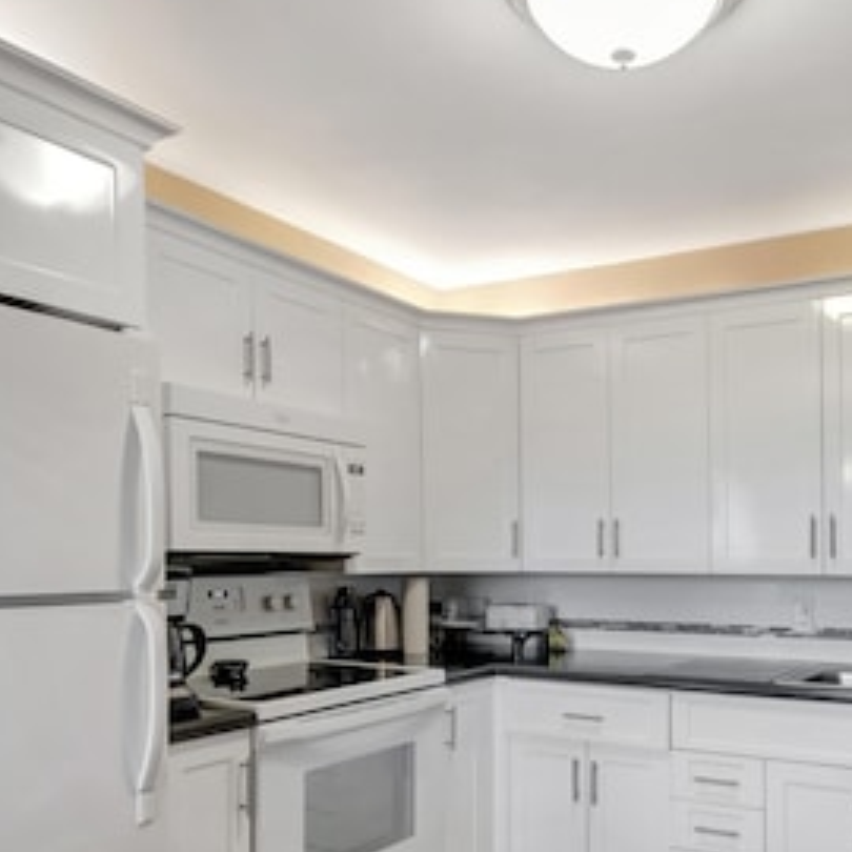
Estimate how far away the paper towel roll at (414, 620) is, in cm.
370.7
